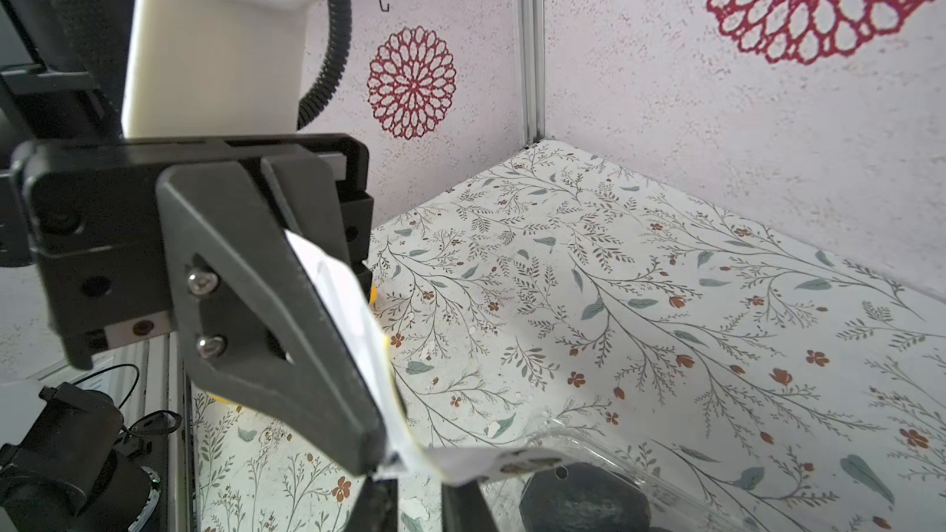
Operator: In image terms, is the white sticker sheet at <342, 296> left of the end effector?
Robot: Yes
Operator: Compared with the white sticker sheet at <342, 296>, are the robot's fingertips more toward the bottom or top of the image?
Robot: Bottom
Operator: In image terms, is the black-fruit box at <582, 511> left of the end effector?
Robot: No
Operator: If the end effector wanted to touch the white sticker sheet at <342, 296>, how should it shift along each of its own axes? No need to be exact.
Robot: 2 cm left, 4 cm up, 1 cm forward
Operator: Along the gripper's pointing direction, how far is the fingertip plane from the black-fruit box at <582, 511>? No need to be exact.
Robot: 10 cm
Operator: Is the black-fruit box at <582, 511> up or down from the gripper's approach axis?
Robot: Down
